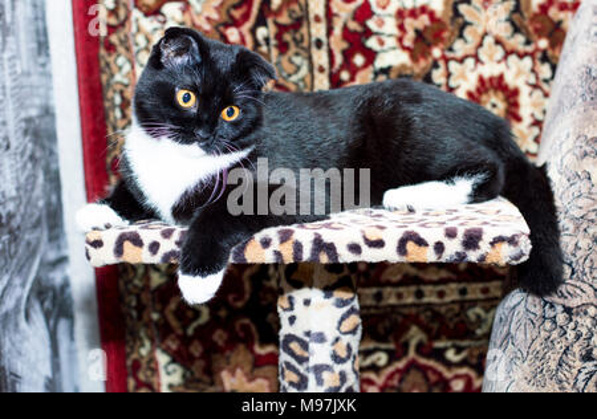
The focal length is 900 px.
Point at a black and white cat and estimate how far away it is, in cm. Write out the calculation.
Position in the image: (296, 135)
Endpoints: (129, 139), (547, 179)
Size in pixels = sqrt((547 - 129)^2 + (179 - 139)^2) = 420 px
True size: about 38.9 cm
Depth = focal length * true size / size in pixels = 900 * 38.9 / 420 = 83.4 cm
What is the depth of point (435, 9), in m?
1.052
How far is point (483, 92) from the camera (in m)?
1.069
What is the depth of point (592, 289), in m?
0.773
